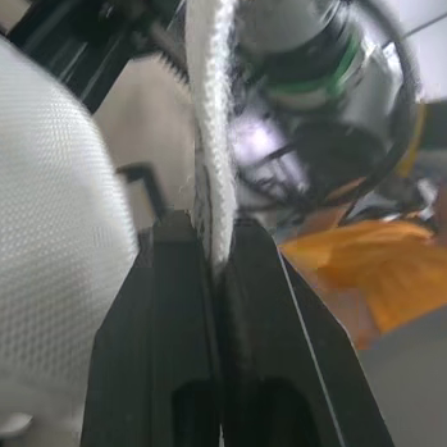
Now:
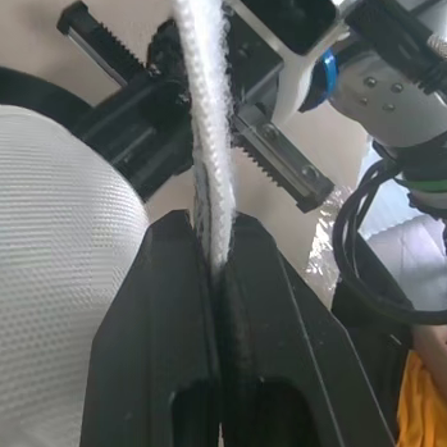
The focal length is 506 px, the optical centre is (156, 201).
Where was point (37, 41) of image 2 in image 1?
out of view
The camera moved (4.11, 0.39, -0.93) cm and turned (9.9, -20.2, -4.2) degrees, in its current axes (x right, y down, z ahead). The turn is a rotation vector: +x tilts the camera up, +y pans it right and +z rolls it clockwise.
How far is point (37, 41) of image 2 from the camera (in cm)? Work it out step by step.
Same point in image 1: out of view, so can't triangulate
Estimated depth ~ 23.5 cm
